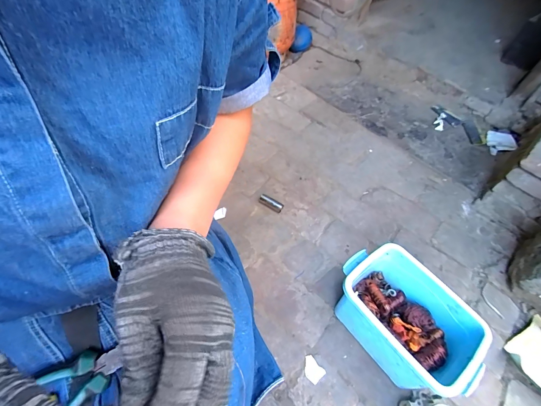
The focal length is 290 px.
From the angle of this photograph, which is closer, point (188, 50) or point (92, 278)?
point (188, 50)

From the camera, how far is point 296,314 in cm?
69.8

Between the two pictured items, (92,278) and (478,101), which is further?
(478,101)

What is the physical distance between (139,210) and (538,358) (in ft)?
2.929

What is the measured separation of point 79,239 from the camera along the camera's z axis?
191 millimetres

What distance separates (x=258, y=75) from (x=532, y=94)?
48.71 inches

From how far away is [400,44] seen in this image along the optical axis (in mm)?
1331

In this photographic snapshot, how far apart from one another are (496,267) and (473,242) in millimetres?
84

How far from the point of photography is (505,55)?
1.399 meters

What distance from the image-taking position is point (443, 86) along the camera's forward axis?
1.237 metres

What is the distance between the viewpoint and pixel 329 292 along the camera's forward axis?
2.433 ft

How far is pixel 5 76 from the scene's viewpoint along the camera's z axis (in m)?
0.136

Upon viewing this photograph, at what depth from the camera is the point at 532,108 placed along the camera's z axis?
1022 mm

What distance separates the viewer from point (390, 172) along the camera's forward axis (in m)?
1.025

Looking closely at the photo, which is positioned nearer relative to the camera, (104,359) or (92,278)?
(92,278)

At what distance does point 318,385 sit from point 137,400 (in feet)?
1.784

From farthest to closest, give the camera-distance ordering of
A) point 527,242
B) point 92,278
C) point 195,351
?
point 527,242, point 92,278, point 195,351

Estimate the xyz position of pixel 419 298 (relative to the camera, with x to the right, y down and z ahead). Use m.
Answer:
(0.341, 0.219, 0.657)

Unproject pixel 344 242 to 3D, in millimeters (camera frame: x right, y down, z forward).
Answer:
(214, 116, 830)

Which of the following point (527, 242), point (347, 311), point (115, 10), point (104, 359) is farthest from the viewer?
point (527, 242)

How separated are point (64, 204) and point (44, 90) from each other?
2.51 inches

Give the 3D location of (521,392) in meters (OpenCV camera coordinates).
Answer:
(0.548, 0.412, 0.624)
